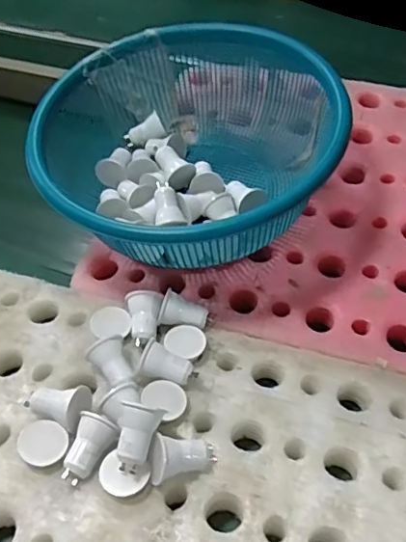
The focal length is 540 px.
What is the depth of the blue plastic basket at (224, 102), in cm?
53.2
